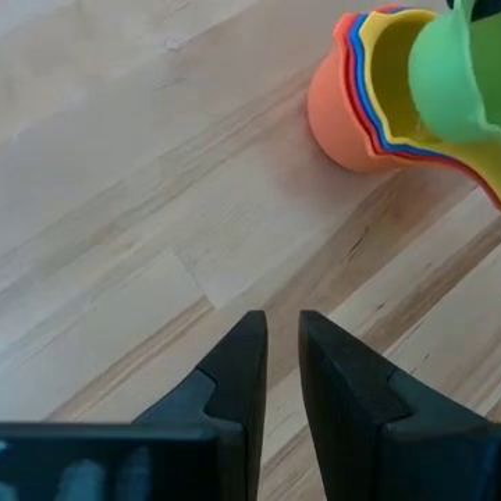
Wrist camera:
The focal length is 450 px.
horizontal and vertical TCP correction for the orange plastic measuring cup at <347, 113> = right: 1.6 in; up: 1.8 in
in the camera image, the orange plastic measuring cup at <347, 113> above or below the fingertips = above
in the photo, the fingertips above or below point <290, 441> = above
